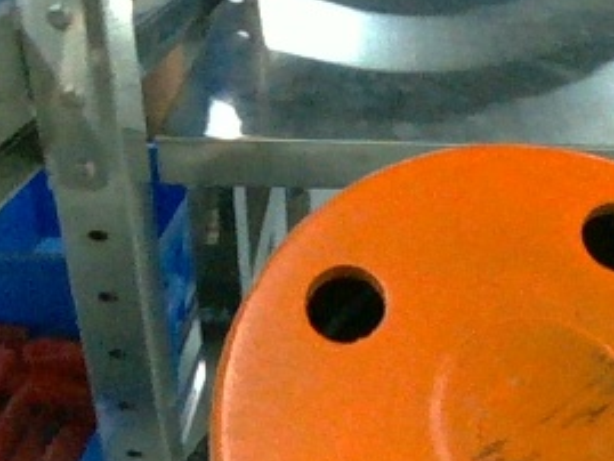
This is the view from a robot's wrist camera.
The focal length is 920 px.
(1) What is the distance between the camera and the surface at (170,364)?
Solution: Somewhere near 0.699 meters.
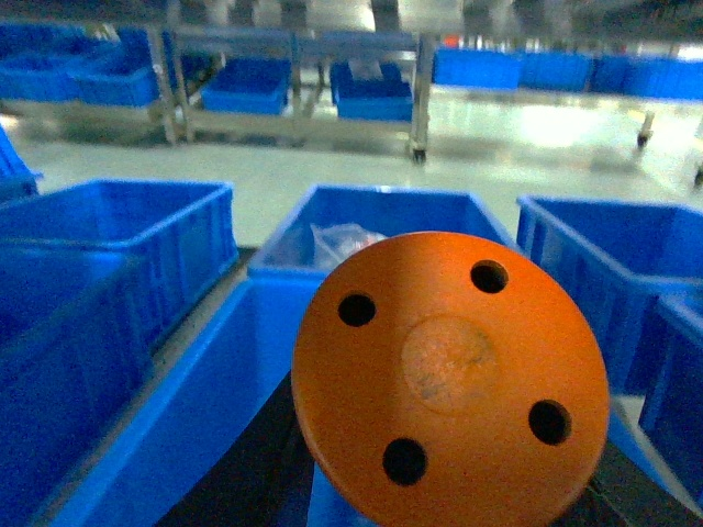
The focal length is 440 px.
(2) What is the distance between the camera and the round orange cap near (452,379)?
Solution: Somewhere near 0.063 meters.
